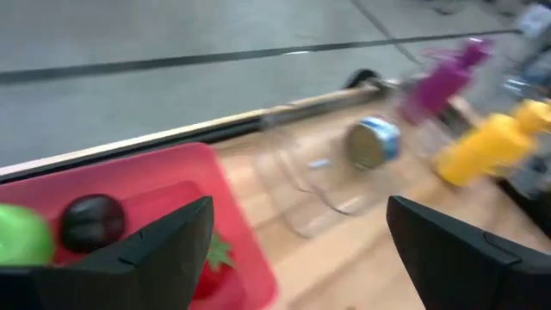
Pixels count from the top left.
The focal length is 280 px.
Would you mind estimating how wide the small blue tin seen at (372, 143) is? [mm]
89 millimetres
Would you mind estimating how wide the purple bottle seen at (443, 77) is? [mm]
68 millimetres
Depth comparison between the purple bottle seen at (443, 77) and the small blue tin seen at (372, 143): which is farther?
The purple bottle
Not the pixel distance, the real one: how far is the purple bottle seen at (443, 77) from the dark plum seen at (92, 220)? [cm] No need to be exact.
59 centimetres
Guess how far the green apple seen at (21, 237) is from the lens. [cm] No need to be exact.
22 centimetres
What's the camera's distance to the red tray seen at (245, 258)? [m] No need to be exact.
0.29 metres
